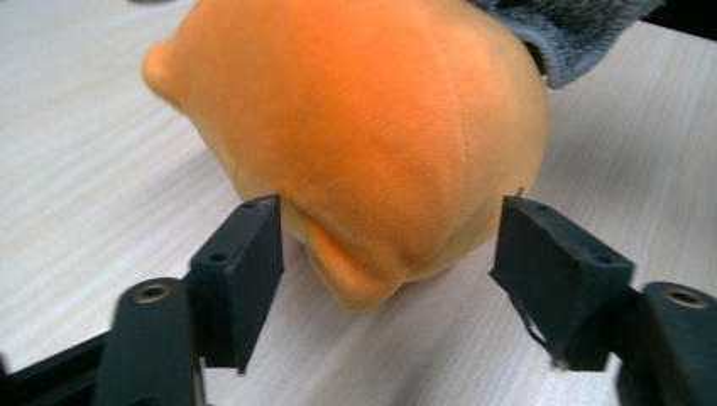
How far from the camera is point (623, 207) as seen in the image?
0.609 ft

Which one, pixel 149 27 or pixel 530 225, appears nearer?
pixel 530 225

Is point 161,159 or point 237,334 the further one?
point 161,159

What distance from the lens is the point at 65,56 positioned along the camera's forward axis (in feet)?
0.83

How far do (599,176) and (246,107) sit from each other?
19.3 cm

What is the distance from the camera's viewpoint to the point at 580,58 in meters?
0.13

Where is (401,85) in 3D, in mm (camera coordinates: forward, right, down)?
(78, 9, -25)

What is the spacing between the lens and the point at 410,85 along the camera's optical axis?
0.08 meters

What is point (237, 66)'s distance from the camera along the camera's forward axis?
90mm

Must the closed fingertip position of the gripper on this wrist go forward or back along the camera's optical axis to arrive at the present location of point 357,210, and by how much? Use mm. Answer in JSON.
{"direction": "back", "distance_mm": 29}

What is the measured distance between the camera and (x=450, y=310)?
0.15m

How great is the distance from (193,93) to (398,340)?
10.9 cm

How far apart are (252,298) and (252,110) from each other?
0.05m

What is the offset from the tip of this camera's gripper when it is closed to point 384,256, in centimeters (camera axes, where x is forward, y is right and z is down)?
(-2.5, -0.3, 0.5)

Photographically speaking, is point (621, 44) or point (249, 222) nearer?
point (249, 222)

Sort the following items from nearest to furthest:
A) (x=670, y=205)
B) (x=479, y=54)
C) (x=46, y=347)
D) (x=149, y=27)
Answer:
(x=479, y=54) → (x=46, y=347) → (x=670, y=205) → (x=149, y=27)

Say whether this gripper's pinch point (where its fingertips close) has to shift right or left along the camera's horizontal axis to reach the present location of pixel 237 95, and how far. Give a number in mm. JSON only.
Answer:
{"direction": "left", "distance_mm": 40}

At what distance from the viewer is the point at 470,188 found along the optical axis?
8.6 centimetres

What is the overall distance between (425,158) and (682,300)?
0.05 m

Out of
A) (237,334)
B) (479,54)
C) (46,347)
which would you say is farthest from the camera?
(46,347)

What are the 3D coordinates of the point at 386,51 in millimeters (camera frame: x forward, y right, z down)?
(89, 7, -37)

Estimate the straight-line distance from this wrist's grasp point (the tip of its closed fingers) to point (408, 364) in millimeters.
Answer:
55

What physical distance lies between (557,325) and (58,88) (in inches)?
11.62

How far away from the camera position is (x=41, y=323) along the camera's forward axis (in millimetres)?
137

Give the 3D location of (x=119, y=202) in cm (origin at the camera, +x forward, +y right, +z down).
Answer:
(17.5, -11.5, -0.1)

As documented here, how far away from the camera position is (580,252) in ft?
0.22

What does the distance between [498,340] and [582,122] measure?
0.536 feet
